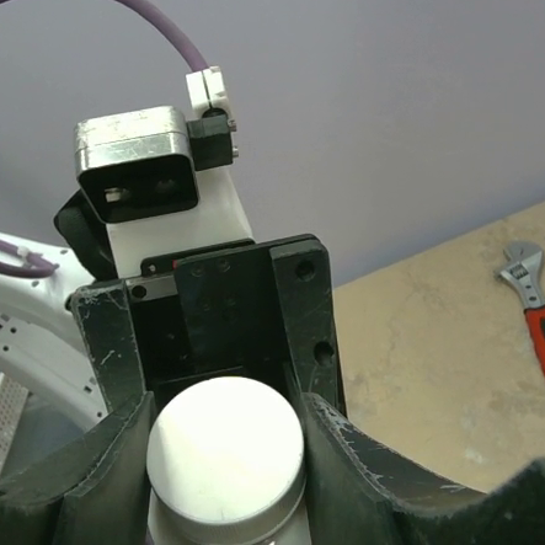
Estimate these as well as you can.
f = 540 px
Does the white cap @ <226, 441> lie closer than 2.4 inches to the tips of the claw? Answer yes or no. yes
